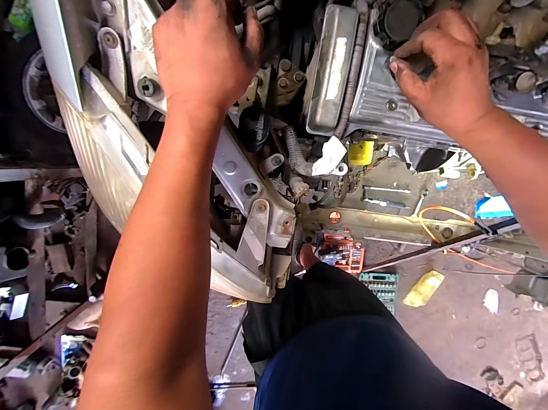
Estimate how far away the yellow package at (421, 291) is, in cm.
151.9
